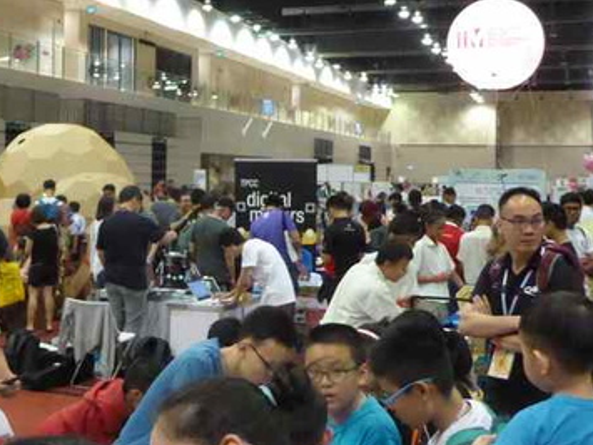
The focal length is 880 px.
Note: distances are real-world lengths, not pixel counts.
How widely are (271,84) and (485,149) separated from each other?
1171 centimetres

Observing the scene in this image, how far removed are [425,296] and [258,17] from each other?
18826 millimetres

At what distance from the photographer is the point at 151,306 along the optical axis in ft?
26.4

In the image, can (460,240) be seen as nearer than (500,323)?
No

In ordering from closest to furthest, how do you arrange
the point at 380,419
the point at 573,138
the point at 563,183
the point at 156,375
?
the point at 380,419, the point at 156,375, the point at 563,183, the point at 573,138

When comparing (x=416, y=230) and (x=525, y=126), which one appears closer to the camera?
(x=416, y=230)

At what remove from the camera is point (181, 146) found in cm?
2486

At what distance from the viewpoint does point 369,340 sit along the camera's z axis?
9.43 ft

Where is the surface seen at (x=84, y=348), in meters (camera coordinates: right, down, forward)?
(-1.87, 1.11, 7.67)

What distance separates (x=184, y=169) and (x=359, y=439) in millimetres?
22881

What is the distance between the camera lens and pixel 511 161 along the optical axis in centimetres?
4081

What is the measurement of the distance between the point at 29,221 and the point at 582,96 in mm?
34194

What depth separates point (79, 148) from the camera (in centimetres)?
1463

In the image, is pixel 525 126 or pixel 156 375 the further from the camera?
pixel 525 126

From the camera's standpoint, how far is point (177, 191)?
45.3 ft

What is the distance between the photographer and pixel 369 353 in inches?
101

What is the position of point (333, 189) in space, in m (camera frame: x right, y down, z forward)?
(0.77, -0.71, 18.98)

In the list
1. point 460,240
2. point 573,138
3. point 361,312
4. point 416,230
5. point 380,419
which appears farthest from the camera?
point 573,138

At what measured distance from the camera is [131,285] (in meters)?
7.79

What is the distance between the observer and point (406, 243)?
5.58 metres

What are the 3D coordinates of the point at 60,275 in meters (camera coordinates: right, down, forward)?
(-2.77, 0.62, 10.16)

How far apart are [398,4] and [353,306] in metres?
16.4

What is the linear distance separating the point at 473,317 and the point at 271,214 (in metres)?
5.59
